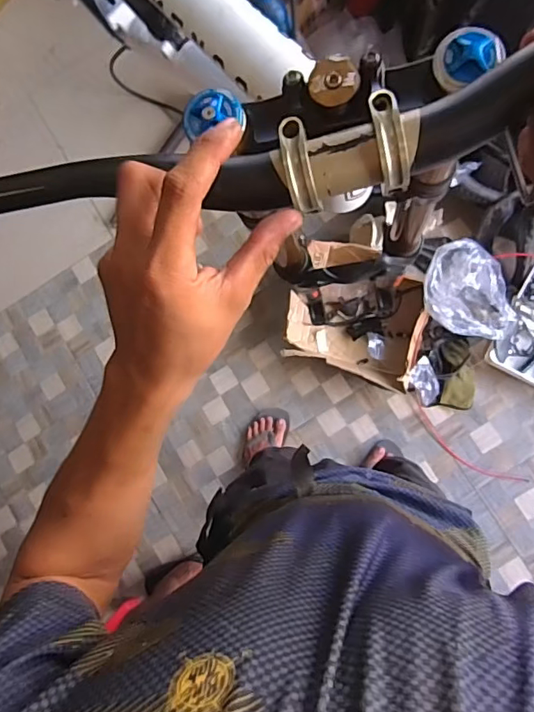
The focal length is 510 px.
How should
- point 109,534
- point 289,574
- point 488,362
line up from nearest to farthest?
point 289,574 < point 109,534 < point 488,362

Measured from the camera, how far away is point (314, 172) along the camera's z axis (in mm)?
294

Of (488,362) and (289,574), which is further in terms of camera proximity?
(488,362)

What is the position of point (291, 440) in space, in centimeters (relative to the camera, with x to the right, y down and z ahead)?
(7.2, 24.1, 145.8)

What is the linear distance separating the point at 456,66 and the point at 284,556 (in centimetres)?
32.6

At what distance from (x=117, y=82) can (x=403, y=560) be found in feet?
5.355

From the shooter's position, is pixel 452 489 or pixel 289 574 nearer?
pixel 289 574

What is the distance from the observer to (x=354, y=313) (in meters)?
1.428

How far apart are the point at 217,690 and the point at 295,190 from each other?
26.0 centimetres

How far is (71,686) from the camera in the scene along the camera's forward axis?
0.831 feet

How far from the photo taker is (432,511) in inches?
22.74

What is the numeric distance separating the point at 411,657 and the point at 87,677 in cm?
16.3

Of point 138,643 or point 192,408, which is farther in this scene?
point 192,408

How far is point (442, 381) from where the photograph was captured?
140.5 centimetres

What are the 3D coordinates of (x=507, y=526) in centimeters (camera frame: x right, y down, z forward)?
(64.5, 45.9, 136.7)

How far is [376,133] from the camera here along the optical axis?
0.927ft

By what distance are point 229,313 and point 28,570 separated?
0.819 ft

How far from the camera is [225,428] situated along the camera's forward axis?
150.0cm

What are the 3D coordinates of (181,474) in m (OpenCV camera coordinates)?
(-0.249, 0.347, 1.489)

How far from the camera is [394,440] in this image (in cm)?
143.4

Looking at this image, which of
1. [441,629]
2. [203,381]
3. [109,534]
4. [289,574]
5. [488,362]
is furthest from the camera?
[203,381]

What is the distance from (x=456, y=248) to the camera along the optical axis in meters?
1.204

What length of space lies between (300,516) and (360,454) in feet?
3.440
